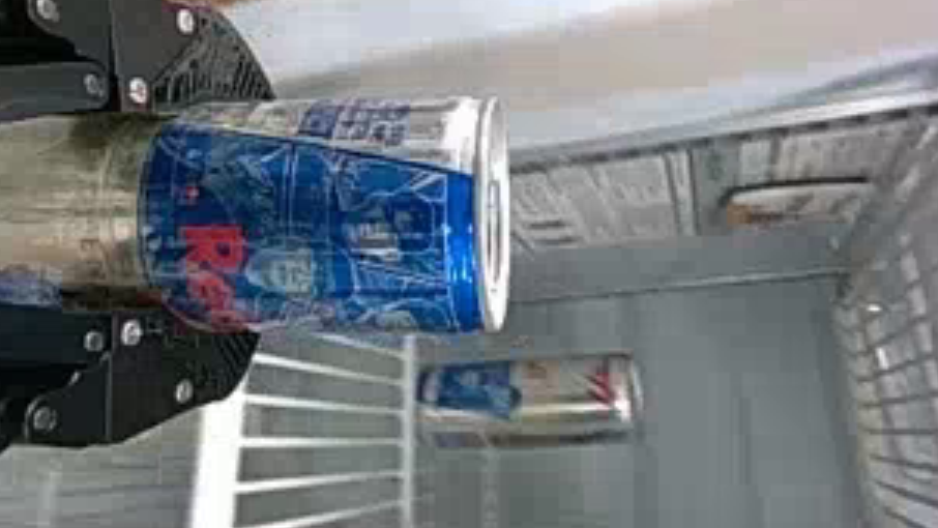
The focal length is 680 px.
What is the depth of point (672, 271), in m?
0.482
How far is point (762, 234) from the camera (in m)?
0.394
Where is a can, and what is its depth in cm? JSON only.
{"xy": [523, 402], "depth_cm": 39.4}
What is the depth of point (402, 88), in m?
0.234
